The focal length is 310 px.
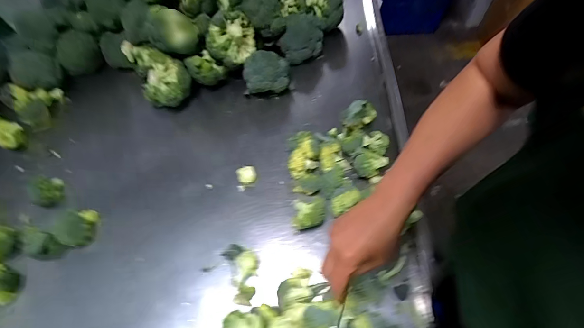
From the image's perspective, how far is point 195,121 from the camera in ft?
2.482

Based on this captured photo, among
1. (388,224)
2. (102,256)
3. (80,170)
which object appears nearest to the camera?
(388,224)

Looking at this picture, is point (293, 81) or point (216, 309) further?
point (293, 81)

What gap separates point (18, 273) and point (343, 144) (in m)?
0.677

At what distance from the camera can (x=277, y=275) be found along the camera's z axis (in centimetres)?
59.4

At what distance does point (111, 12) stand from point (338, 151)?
649 mm

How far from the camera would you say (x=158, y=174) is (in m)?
0.685

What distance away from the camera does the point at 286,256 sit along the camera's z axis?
60.2 centimetres

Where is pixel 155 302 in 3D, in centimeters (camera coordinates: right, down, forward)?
(-25.1, 25.5, 56.9)

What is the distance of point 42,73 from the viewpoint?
2.551 ft

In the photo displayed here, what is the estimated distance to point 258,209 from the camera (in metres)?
0.640

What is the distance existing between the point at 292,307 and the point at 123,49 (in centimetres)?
73.6

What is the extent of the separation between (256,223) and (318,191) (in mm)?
143

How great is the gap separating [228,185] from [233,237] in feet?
0.382

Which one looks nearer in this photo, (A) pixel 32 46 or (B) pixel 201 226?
(B) pixel 201 226

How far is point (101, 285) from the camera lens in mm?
588

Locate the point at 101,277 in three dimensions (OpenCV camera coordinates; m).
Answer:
(-0.366, 0.218, 0.595)

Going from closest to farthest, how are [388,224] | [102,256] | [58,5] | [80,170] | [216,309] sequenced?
[388,224]
[216,309]
[102,256]
[80,170]
[58,5]

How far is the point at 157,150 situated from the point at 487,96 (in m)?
0.638

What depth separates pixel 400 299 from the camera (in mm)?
539

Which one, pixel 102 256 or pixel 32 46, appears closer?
pixel 102 256

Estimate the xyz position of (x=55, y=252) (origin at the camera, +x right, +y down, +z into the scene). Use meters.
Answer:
(-0.459, 0.172, 0.600)

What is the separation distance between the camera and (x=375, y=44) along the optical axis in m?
0.846
